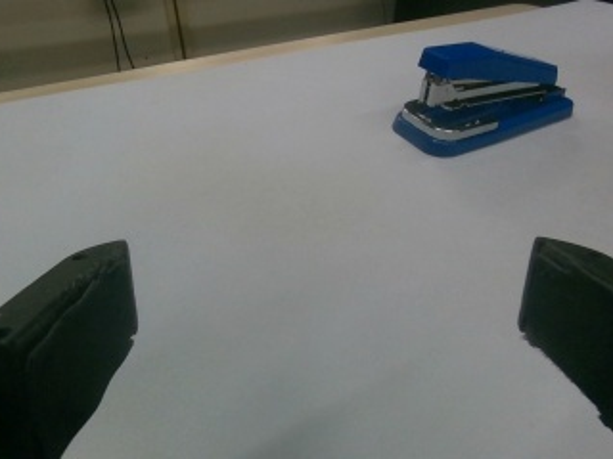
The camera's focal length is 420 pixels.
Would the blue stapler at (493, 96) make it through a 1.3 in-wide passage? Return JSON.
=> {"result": false}
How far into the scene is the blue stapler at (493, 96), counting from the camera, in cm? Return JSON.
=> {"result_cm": 28.2}
